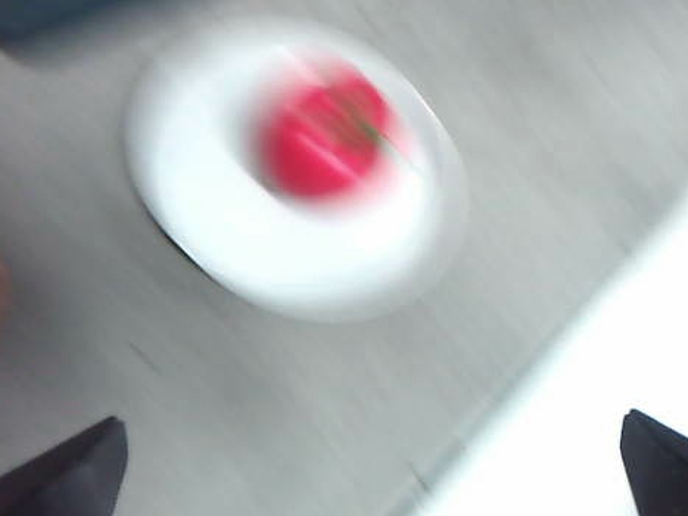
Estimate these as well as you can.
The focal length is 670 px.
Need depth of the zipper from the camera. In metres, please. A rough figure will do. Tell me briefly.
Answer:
I don't see the zipper anywhere in the frame.
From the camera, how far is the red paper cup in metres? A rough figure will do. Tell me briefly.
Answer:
I don't see a red paper cup.
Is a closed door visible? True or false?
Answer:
false
